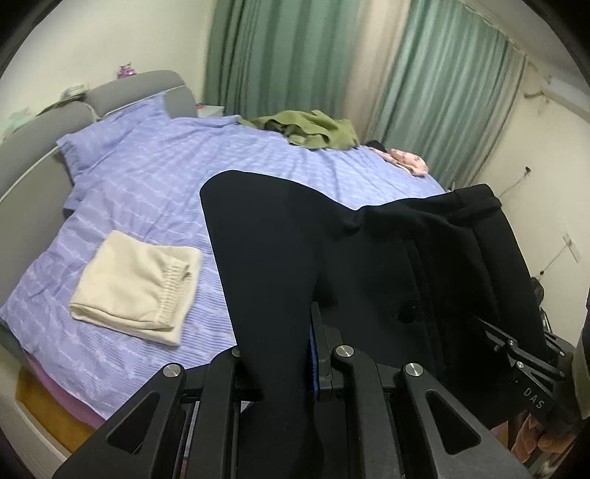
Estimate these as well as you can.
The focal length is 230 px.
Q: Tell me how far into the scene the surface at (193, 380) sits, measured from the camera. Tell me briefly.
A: The surface at (193, 380) lies at roughly 0.067 meters from the camera.
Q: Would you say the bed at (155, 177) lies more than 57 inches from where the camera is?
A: Nope
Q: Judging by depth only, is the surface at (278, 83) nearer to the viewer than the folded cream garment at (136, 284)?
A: Nope
